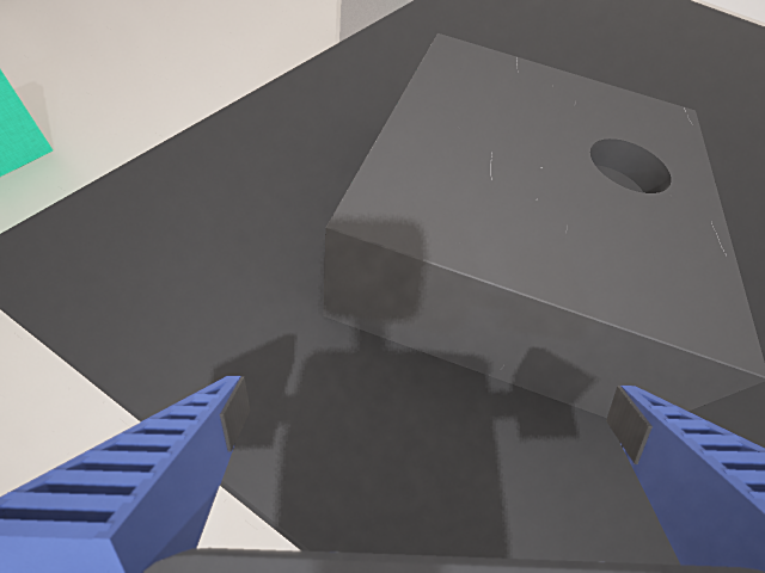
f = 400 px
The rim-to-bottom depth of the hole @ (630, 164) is 18 mm.
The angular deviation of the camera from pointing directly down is 35 degrees.
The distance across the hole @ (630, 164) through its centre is 43 mm.
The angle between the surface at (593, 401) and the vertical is 0 degrees.
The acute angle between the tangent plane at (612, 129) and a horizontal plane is 0 degrees.
